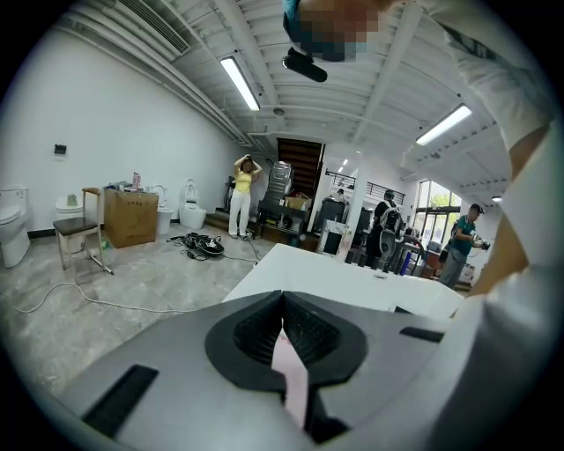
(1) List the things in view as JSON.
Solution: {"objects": ["gripper", "thin pale pink item", "white table", "toilets", "chair", "brown cardboard box", "cables", "people", "dark staircase", "ceiling lights", "windows"]}
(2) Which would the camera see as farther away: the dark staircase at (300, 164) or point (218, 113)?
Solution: dark staircase at (300, 164)
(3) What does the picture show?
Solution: A fisheye view over a gripper shows a bright white room with toilets along the left wall, a white table and several people.
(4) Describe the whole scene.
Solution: A black-tipped gripper points into a large white room with a grey floor and long ceiling lights, and something thin and pale pink is at its jaws. On the left are toilets, a chair and a brown cardboard box, with a person in a yellow top and white trousers standing further back. A white table is ahead, more people stand on the right near tall windows, and someone in white leans in close to the camera.
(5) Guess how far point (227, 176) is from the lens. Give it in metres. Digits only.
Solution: 3.96
